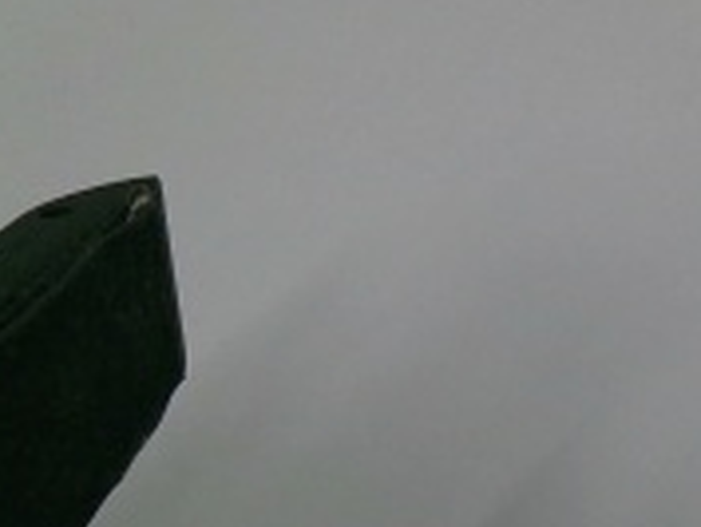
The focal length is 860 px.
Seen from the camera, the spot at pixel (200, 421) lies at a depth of 15.7 centimetres.
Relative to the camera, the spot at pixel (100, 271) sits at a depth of 8.5 centimetres.
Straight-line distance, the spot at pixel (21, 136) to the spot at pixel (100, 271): 13.7 centimetres.
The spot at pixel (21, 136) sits 20.9 centimetres from the camera.
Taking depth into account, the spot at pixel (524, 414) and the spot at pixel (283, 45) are 11.7 centimetres apart.
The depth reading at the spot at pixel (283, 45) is 21.9 centimetres.
